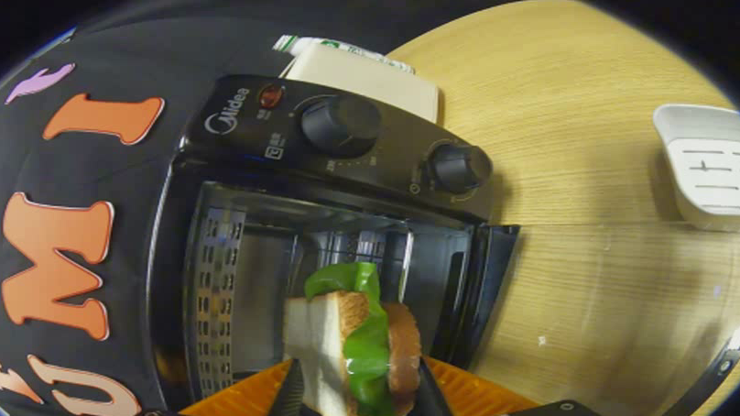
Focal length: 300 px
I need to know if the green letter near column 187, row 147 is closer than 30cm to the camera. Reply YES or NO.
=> There isn't a green letter in this view.
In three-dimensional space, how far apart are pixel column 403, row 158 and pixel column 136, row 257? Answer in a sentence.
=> The direct distance between pixel column 403, row 158 and pixel column 136, row 257 works out to 48.5cm.
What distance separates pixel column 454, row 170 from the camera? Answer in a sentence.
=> Along the camera's viewing axis, pixel column 454, row 170 is 17.1cm out.
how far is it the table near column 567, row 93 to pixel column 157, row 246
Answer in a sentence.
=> The estimated distance from pixel column 157, row 246 to the table near column 567, row 93 is 27.6cm.
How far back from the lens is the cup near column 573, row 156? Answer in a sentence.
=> The camera can't see the cup from here.
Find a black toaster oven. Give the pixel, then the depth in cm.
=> column 347, row 158, 14.1cm
